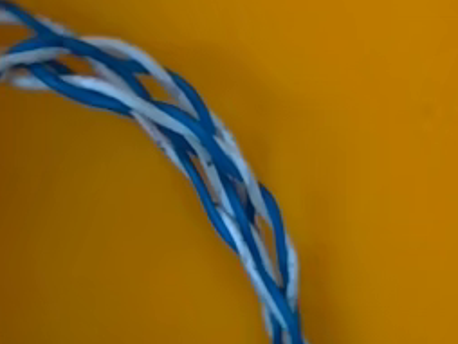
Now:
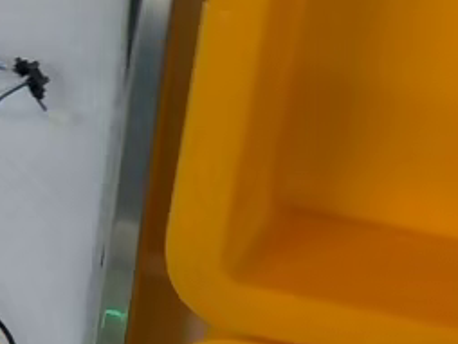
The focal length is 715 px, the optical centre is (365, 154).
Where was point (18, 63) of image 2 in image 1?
out of view
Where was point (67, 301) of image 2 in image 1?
out of view
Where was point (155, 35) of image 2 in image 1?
out of view
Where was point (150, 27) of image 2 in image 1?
out of view
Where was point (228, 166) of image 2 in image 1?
out of view
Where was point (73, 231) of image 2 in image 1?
out of view
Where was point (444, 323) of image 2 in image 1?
out of view
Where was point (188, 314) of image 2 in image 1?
out of view
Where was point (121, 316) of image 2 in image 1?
out of view
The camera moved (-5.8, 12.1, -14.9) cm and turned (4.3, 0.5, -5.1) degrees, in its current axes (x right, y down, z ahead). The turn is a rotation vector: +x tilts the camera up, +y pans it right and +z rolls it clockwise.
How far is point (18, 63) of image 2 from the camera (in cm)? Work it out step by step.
Same point in image 1: out of view, so can't triangulate
Depth by eye: about 25.3 cm
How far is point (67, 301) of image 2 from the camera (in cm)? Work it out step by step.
Same point in image 1: out of view, so can't triangulate
Depth by eye: about 27.2 cm
